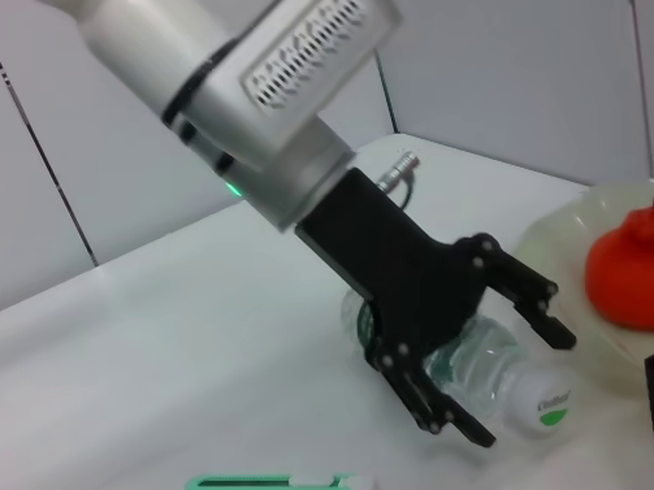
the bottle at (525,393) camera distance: 439 mm
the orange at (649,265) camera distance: 495 mm
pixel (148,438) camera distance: 557 mm
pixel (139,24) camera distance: 371 mm
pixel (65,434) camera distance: 592 mm
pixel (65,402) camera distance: 635 mm
